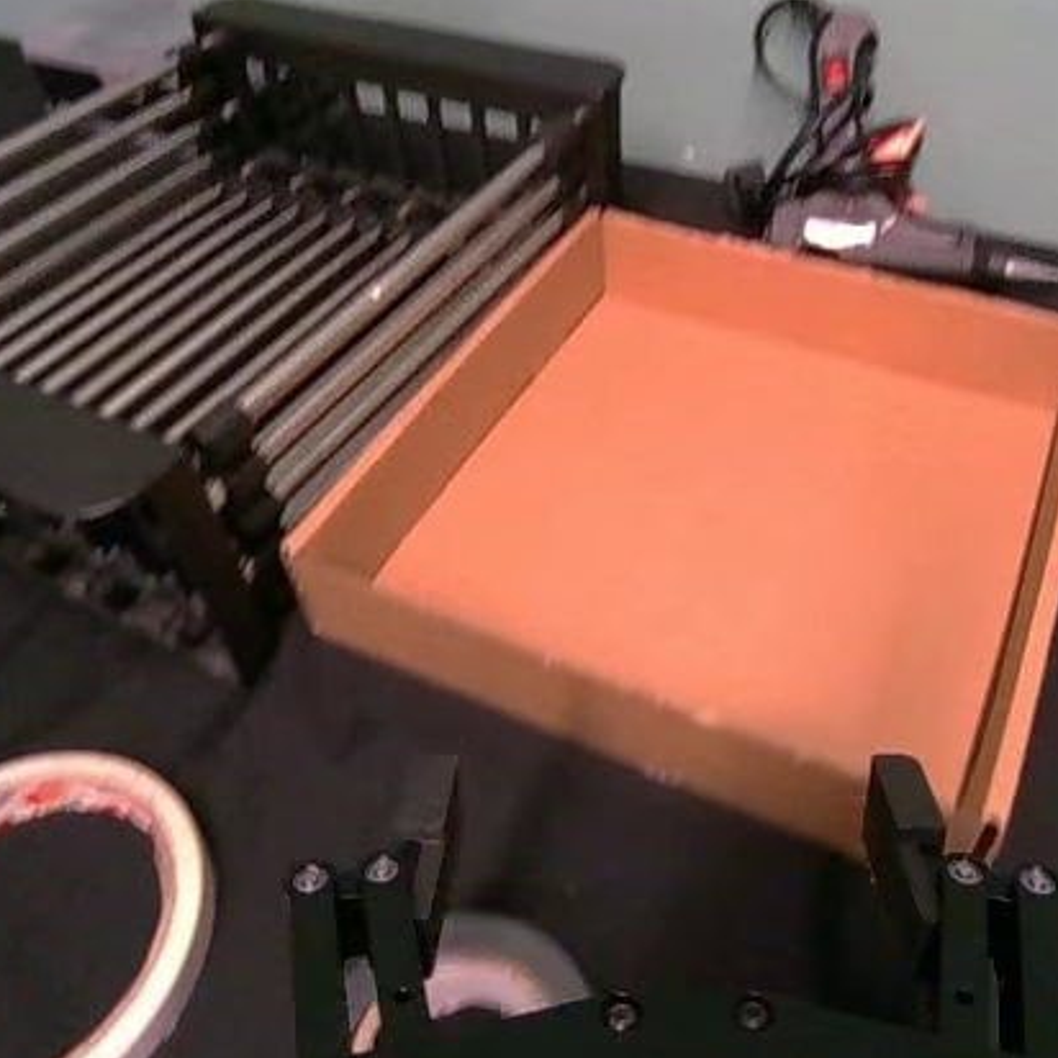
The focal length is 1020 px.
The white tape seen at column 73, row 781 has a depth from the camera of 267 mm.
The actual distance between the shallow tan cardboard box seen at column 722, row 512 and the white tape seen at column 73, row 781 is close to 206 mm.
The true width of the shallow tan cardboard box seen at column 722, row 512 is 201 mm.
